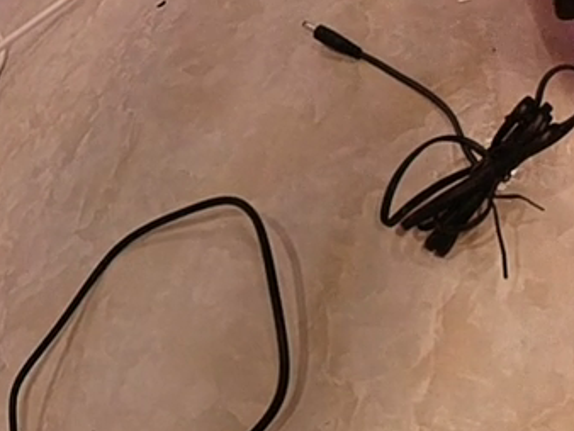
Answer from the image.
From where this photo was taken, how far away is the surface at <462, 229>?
211 millimetres

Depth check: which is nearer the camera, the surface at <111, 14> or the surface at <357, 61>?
The surface at <357, 61>

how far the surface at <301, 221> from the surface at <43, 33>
329 millimetres

